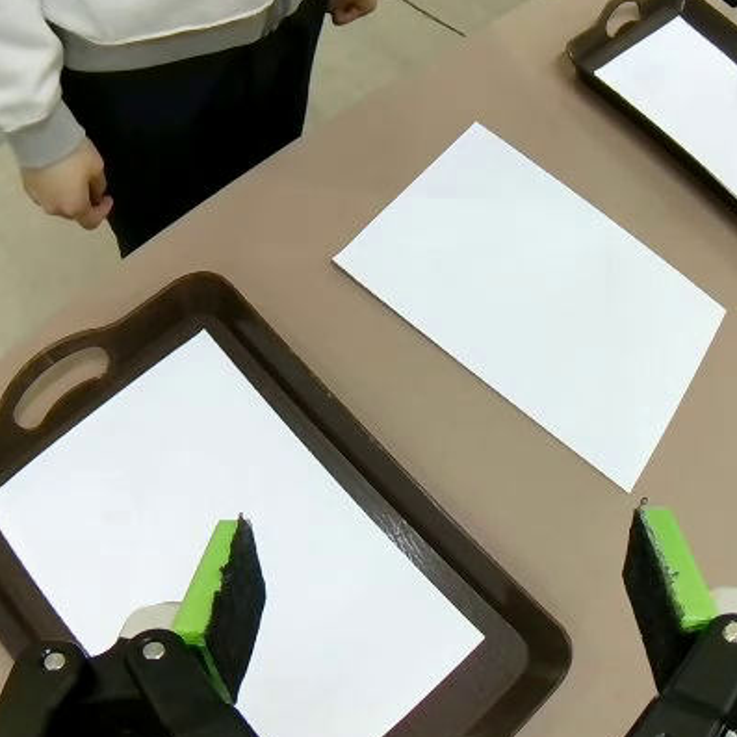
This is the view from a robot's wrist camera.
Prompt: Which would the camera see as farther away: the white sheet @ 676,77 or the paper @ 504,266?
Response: The white sheet

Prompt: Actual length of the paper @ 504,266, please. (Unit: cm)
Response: Approx. 29.6 centimeters

